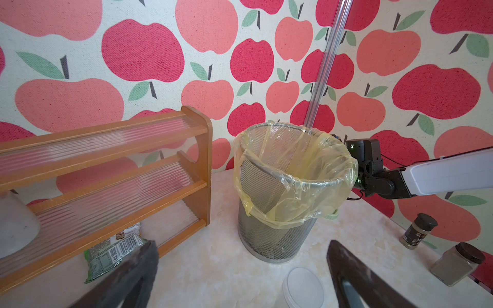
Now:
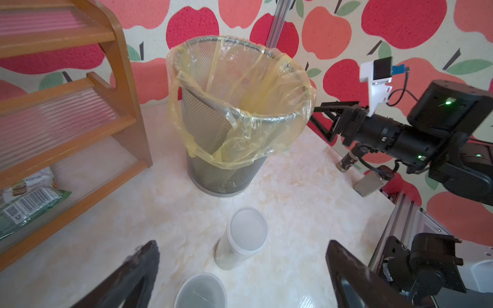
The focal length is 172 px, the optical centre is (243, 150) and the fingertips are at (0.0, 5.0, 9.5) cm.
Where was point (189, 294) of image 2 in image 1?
out of view
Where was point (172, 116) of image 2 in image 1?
[235, 181]
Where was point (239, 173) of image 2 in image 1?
[289, 236]
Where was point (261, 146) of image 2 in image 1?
[310, 207]
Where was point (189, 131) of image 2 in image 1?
[246, 193]
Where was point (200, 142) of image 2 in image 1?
[255, 202]
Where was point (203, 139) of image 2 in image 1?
[257, 200]
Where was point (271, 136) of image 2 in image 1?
[318, 199]
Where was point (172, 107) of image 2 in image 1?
[236, 174]
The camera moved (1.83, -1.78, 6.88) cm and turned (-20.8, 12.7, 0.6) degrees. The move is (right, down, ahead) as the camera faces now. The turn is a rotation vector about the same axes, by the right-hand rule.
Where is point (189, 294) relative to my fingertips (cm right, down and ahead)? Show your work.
In image 1: out of view, so can't triangulate
Depth ≈ 21.3 cm
Right of the camera ≈ -6.6 cm
Down from the camera ≈ 16.6 cm
Offset = (right, down, depth) - fingertips = (-6.6, 16.6, 21.3) - (0.0, 5.0, 9.5) = (-6.6, 11.6, 11.8) cm
Between the fingers? no
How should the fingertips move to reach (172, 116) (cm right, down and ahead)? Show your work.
In image 1: (235, 181)
Lens distortion: small
Without the rotation = (235, 181) rotated by (20.8, -12.7, -0.6) degrees = (195, 118)
Parallax in x = 195 - 172 = 23 px
Pixels from centre = 195 - 243 = -48 px
Depth = (focal length × move right - pixels from centre × move ahead) / parallax = (172 × 1.83 - (-48) × 6.88) / 23 = (314.76 - (-330.24)) / 23 = 645 / 23 = 28.0 cm
Right of the camera ≈ -11.5 cm
Down from the camera ≈ -5.2 cm
Offset = (right, down, depth) - fingertips = (-11.5, -5.2, 28.0) - (0.0, 5.0, 9.5) = (-11.5, -10.2, 18.5) cm
Between the fingers? no
